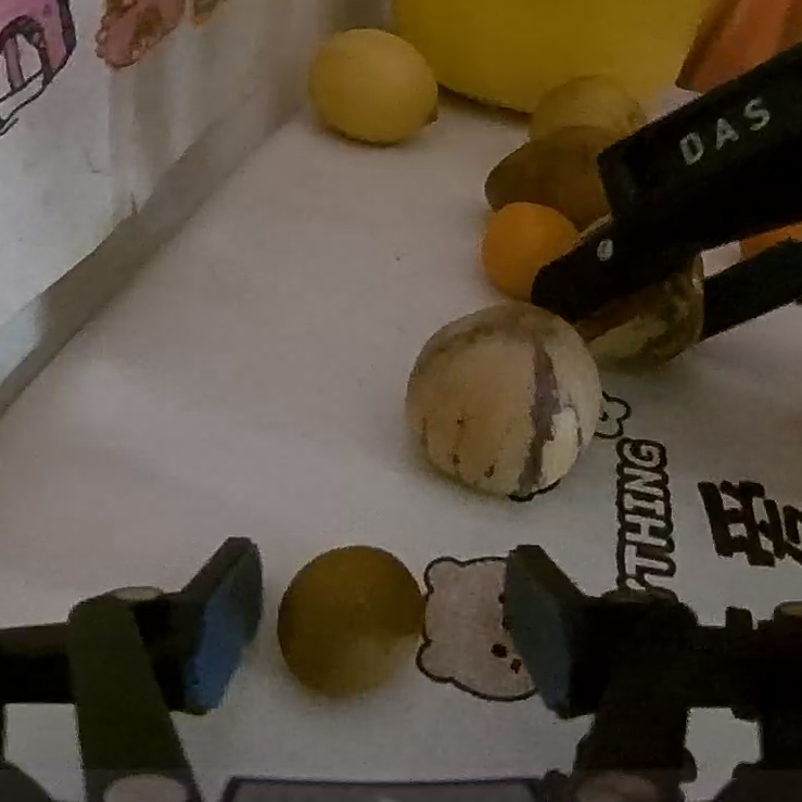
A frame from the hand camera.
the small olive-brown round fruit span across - 1.1 in
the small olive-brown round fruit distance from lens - 5.5 in
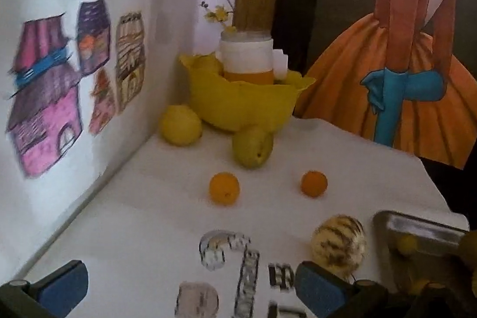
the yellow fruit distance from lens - 17.2 in
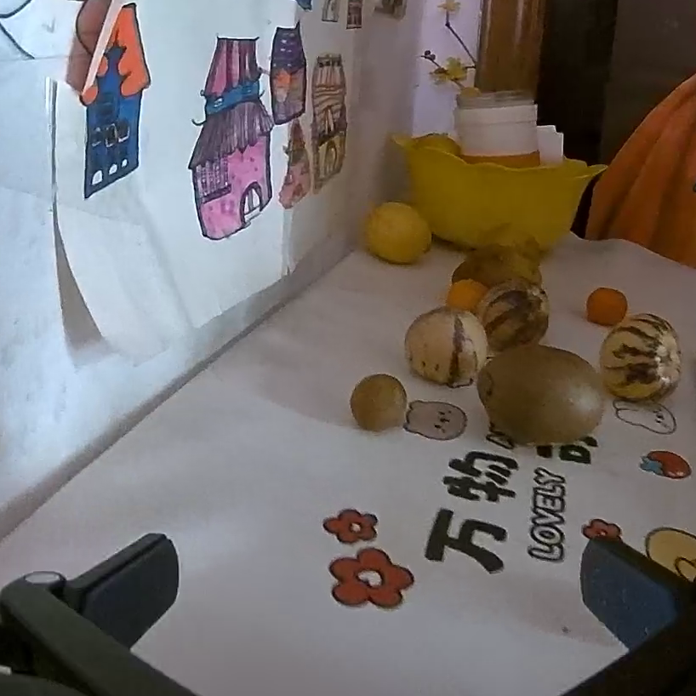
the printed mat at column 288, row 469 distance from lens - 11.1 in
